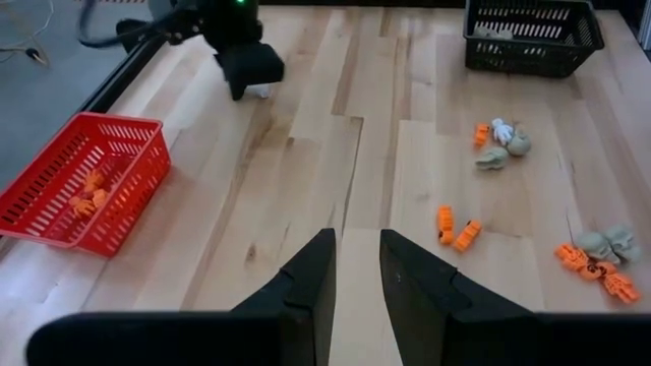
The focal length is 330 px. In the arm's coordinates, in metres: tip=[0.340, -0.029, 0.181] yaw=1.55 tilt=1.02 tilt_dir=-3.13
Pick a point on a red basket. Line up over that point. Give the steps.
Red basket: at (87, 193)
Going straight down, the gripper lands at: (355, 359)
Offset right in the image ≈ -0.284 m
Offset up in the image ≈ 0.162 m
Image right, in the arm's axes = (cos(yaw), sin(yaw)) = (cos(1.55), sin(1.55)) = (0.021, 1.000)
Image up, in the arm's axes = (-sin(yaw), cos(yaw)) = (-1.000, 0.021)
Move = offset right · image right + offset up · image up = -0.284 · (0.021, 1.000) + 0.162 · (-1.000, 0.021) = (-0.168, -0.281) m
Target = tip + move = (0.340, -0.029) + (-0.168, -0.281) = (0.172, -0.310) m
Length of the move = √((-0.168)² + (-0.281)²) = 0.327 m
Lined up already (within 0.02 m)? 0.327 ≥ 0.02, so no
